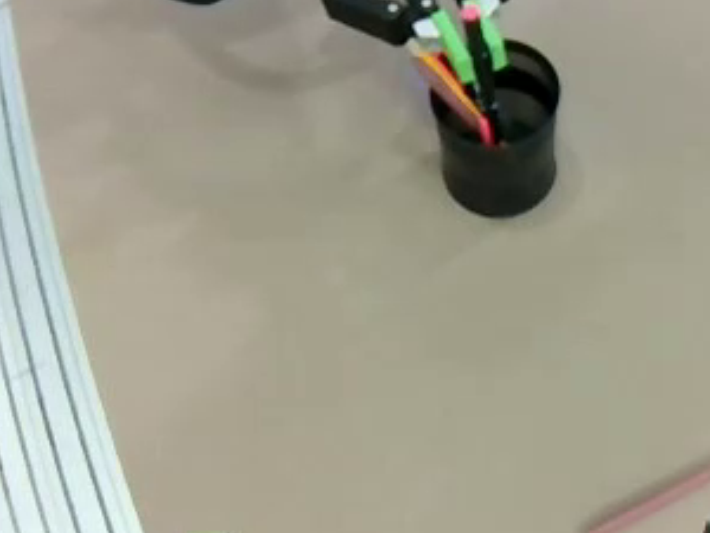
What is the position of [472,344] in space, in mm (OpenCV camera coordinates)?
(77, 52, 566)

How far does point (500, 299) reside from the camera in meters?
0.57

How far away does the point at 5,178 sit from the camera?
0.87 meters

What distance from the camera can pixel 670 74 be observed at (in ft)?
2.03

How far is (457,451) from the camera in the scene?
1.773 ft

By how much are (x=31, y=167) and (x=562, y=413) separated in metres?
0.61

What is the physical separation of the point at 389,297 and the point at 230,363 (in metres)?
0.12

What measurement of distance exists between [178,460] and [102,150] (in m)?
0.27

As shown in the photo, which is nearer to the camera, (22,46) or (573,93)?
(573,93)

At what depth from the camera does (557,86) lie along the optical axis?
1.719 ft

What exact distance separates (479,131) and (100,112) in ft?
1.12

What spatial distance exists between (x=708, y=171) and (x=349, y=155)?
0.872ft

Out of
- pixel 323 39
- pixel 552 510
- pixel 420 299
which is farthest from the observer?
pixel 323 39

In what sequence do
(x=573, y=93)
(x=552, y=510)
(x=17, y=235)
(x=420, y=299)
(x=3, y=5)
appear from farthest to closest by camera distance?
(x=3, y=5)
(x=17, y=235)
(x=573, y=93)
(x=420, y=299)
(x=552, y=510)

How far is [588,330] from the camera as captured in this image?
555 mm

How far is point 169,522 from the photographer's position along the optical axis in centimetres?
55.8

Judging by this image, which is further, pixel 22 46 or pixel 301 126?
pixel 22 46

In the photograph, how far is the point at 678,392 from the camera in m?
0.53

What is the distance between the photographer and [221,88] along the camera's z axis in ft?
2.26

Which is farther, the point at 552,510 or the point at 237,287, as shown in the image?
the point at 237,287

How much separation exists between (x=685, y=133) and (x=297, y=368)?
328mm

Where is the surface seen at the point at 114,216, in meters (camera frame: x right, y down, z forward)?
(-0.190, -0.040, 0.661)

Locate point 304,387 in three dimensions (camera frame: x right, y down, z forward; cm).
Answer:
(-3.5, 8.1, 57.7)
